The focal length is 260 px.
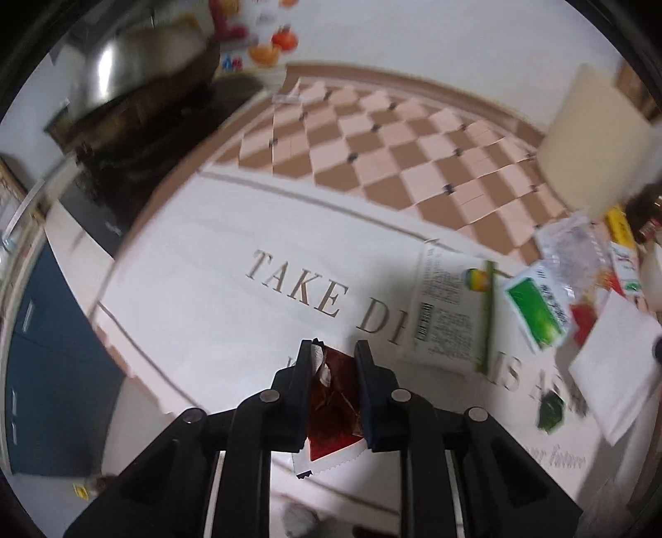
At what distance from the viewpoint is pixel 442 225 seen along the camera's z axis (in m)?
0.243

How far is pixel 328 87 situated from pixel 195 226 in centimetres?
39.6

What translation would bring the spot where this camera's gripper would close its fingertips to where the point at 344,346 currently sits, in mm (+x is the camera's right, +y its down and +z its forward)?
(11, 20, 69)

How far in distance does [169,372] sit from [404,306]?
23.1 centimetres

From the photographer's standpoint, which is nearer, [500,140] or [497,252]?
[497,252]

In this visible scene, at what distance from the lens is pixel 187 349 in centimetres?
20.7

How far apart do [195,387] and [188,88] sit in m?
0.426

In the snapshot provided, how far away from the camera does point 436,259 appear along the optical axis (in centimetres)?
22.4

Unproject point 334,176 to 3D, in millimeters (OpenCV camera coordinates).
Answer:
(4, -124, 287)

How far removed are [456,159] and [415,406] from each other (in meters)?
0.338

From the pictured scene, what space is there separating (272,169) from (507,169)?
13.30 inches

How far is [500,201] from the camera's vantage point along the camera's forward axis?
0.830 feet

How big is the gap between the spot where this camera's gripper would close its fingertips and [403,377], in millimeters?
90

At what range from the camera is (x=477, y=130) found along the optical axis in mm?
324

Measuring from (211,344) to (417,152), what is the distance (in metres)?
0.339

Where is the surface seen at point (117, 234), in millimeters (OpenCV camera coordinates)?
(-344, -71, 292)

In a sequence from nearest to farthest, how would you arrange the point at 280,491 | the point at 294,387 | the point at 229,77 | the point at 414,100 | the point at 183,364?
the point at 294,387 → the point at 280,491 → the point at 183,364 → the point at 414,100 → the point at 229,77

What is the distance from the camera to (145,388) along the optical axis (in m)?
0.191

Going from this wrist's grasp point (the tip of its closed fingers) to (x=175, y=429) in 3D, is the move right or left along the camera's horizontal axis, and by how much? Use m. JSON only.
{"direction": "left", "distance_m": 0.045}

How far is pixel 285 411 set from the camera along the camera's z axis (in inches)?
2.74

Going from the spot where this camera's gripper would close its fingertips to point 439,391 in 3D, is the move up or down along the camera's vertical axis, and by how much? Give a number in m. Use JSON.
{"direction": "down", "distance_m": 0.055}

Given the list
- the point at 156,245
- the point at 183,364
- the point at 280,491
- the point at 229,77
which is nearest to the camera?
the point at 280,491

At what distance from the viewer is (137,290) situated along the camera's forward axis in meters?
0.240

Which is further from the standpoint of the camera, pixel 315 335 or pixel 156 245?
pixel 156 245

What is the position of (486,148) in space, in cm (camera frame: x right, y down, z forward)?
(24.4, -20.5, 30.2)

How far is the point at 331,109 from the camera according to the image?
369 mm
